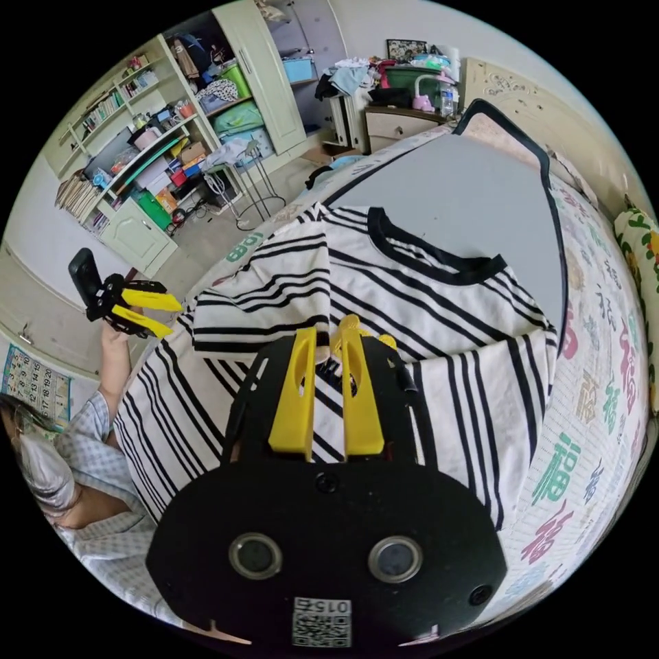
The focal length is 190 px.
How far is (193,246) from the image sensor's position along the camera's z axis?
1.31 m

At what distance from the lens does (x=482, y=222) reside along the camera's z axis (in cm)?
26.2

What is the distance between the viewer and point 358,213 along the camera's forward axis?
297mm

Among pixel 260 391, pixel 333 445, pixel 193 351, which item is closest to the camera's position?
pixel 260 391

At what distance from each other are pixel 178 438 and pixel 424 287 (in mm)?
402

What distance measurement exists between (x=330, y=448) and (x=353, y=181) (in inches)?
20.48

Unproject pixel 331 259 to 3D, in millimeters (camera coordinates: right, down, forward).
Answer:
(2, -111, 276)

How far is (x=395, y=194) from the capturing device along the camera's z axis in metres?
0.32

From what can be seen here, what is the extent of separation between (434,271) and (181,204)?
254.7 centimetres

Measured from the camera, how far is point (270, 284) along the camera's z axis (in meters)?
0.26

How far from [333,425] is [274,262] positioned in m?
0.24

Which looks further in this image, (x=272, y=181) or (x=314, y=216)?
(x=272, y=181)

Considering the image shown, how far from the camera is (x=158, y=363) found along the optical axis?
0.26 m

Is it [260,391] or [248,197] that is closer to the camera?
[260,391]

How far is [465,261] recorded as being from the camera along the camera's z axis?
0.23 meters

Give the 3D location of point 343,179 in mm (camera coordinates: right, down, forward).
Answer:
(36, -400, 406)

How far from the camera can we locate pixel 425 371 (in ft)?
0.60

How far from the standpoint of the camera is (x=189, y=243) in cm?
135.8

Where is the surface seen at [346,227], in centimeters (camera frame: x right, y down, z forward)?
(2.8, -17.8, 29.5)

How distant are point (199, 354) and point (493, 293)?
412 millimetres

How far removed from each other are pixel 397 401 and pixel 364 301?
0.18m

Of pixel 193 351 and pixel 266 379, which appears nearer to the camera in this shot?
pixel 266 379

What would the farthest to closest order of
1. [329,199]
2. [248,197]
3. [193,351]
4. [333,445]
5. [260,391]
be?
[248,197] > [329,199] > [193,351] > [333,445] > [260,391]
